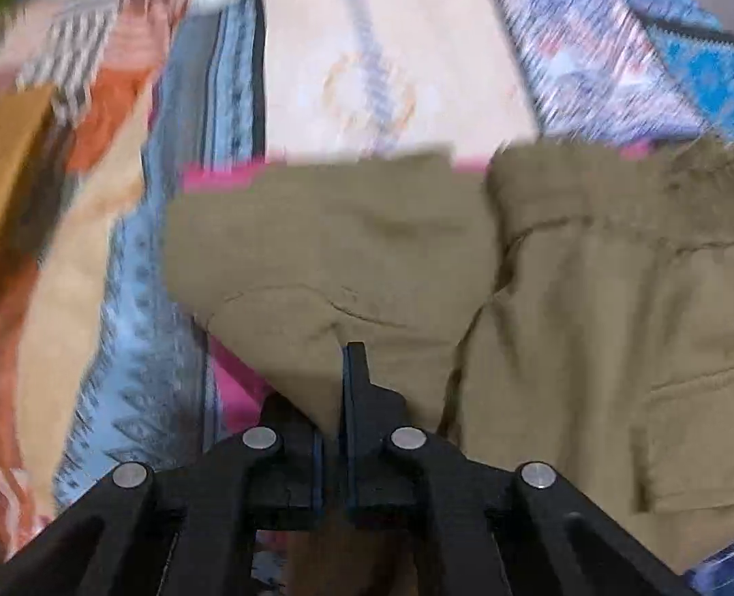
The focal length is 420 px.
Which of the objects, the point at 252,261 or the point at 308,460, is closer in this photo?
the point at 308,460

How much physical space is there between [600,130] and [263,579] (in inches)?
10.91

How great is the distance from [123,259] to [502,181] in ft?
0.580

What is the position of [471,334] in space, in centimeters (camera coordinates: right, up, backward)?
(3.7, -1.3, -14.4)

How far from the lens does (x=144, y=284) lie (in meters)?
0.169

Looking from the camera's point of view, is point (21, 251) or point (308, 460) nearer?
point (308, 460)

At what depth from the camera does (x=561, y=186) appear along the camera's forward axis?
0.163 metres

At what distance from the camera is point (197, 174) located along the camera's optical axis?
0.579ft

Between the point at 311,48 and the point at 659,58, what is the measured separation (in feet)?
0.919

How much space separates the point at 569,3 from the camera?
21.9cm

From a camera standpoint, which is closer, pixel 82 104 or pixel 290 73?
pixel 290 73

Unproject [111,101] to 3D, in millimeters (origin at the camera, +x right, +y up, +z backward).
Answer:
(-264, 198, -339)

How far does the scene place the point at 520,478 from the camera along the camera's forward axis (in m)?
0.072

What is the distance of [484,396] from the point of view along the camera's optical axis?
0.436 ft

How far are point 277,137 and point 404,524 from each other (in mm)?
171

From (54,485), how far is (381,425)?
12.2 centimetres

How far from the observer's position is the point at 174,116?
190 mm

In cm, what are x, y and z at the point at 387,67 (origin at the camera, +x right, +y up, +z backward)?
(1.3, 12.4, -20.2)

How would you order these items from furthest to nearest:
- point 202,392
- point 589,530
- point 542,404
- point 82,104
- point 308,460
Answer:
1. point 82,104
2. point 202,392
3. point 542,404
4. point 308,460
5. point 589,530

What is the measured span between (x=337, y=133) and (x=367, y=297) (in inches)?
3.62

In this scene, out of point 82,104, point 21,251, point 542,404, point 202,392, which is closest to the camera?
point 542,404

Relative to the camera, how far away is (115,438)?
0.431 ft

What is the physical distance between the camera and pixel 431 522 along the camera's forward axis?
6.3 centimetres
